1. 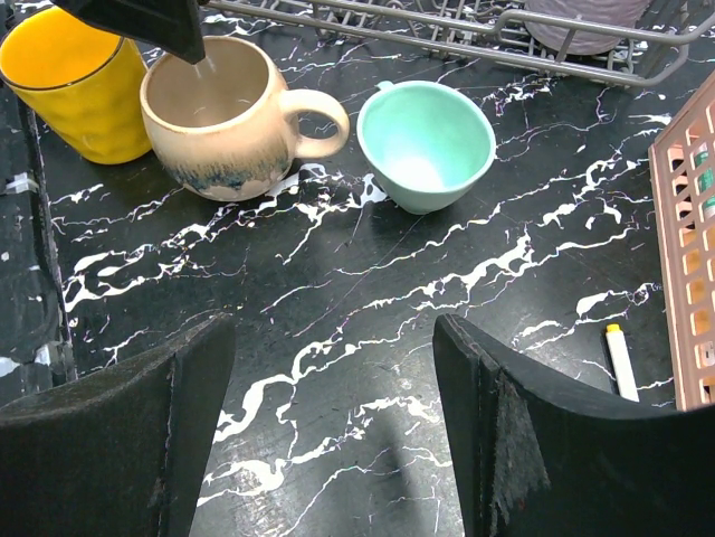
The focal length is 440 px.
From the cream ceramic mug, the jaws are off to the right as seen in the photo.
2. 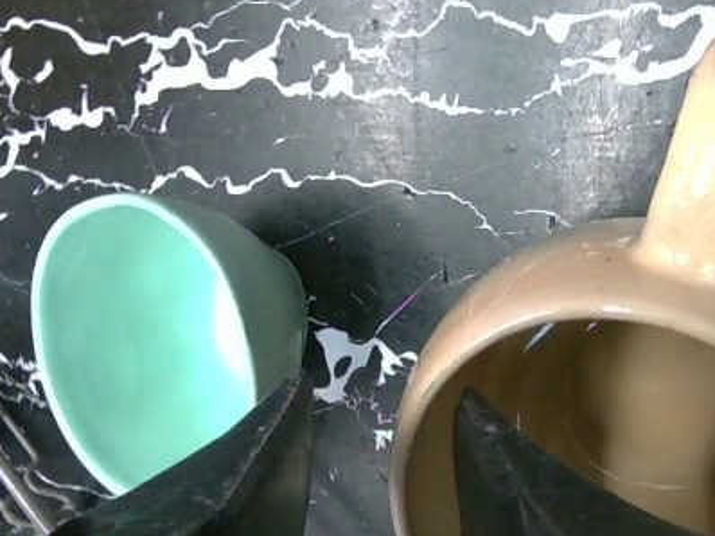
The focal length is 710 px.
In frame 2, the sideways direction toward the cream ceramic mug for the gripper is right.
